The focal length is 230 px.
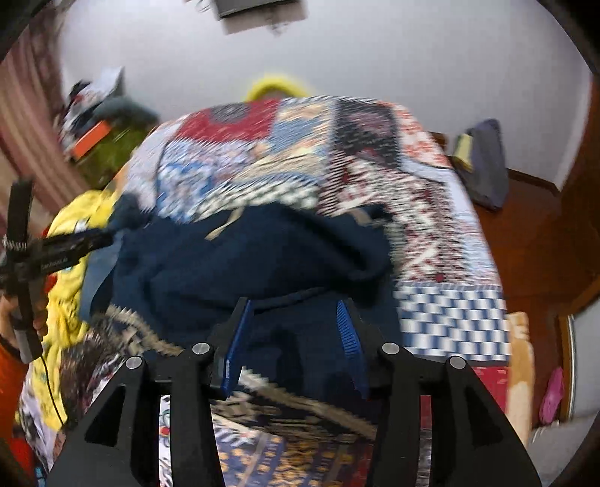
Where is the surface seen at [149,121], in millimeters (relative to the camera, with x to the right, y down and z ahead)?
(-1004, -876, 1189)

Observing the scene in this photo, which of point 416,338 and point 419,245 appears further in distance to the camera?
point 419,245

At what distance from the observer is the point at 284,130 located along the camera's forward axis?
0.448 m

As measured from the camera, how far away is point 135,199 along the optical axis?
403mm

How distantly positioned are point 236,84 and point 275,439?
4.583 ft

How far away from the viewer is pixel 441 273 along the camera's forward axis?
258mm

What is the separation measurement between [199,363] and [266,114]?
559mm

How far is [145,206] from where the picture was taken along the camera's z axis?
0.420 meters

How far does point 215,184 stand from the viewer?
0.453m

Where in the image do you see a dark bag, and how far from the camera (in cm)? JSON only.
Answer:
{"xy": [483, 161], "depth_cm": 82.2}

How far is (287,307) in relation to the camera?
19.4 centimetres

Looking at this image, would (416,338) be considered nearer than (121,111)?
Yes

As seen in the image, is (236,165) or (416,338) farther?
(236,165)

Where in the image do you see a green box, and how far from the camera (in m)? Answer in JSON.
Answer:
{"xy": [108, 145], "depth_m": 0.963}

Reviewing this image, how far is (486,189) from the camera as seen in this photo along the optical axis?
2.810ft

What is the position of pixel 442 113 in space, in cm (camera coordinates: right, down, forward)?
(80.2, -72.7, 90.1)

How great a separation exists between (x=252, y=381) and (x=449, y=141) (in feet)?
4.814

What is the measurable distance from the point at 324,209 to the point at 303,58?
3.315 feet

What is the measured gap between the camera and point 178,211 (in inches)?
17.74
